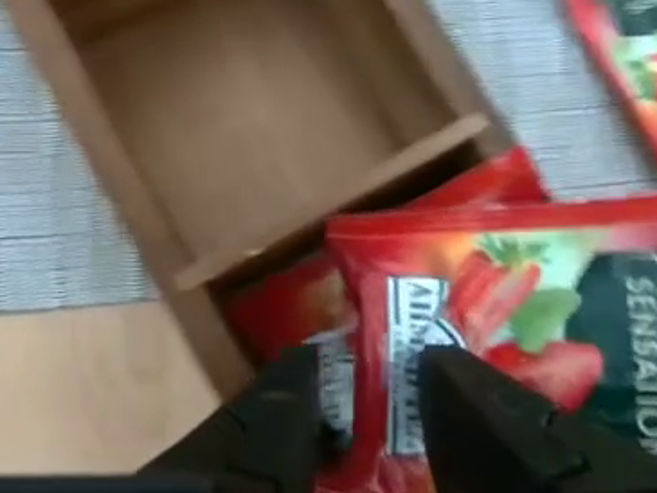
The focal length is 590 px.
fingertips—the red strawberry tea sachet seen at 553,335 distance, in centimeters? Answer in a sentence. The gap between the jaw tips and the red strawberry tea sachet seen at 553,335 is about 3.3 cm.
